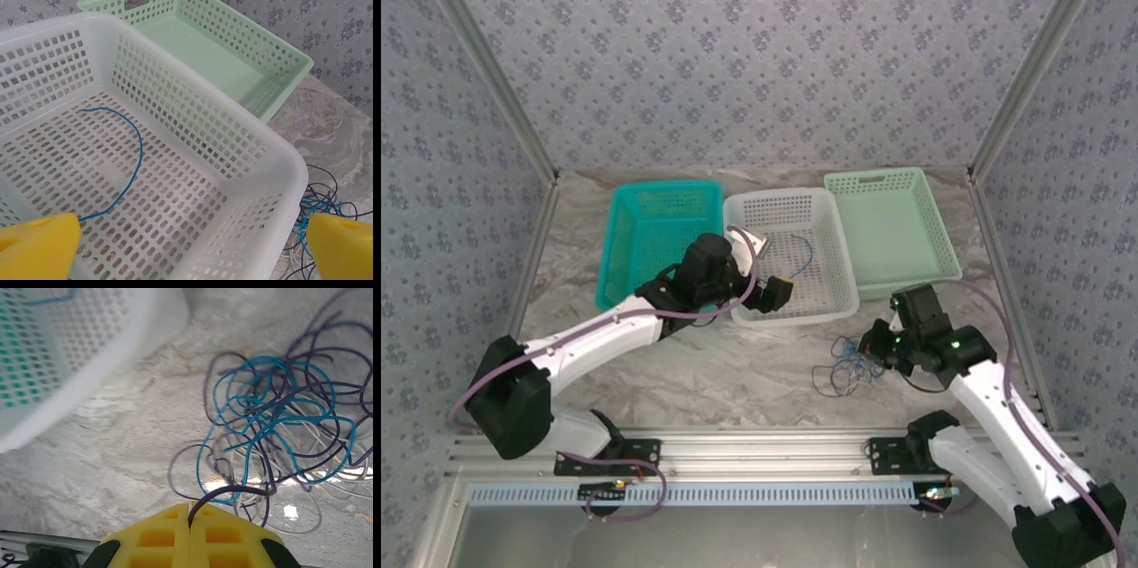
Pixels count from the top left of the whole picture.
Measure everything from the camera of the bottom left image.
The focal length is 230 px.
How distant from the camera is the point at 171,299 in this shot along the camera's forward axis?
0.528ft

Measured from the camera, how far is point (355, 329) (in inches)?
5.66

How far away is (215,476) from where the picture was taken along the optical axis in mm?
222

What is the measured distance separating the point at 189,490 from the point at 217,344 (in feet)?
0.48

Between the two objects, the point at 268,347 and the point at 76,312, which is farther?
the point at 76,312

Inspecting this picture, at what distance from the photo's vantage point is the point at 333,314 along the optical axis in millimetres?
148

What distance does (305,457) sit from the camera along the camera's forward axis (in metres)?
0.18

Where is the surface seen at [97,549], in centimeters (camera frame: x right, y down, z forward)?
(-2.4, 3.3, 6.1)

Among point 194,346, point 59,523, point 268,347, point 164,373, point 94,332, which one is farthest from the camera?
point 59,523

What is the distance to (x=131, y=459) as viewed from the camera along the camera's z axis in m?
0.28

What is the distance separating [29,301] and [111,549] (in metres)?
0.35

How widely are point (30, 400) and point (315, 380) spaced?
0.29 metres

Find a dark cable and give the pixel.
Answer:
(245,490)

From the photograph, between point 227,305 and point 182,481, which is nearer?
point 227,305

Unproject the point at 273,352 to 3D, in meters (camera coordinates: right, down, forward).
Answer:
(0.065, -0.058, 0.171)

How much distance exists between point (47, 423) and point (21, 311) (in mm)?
214

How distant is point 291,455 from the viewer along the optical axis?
181 mm

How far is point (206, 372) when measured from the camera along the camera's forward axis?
203mm
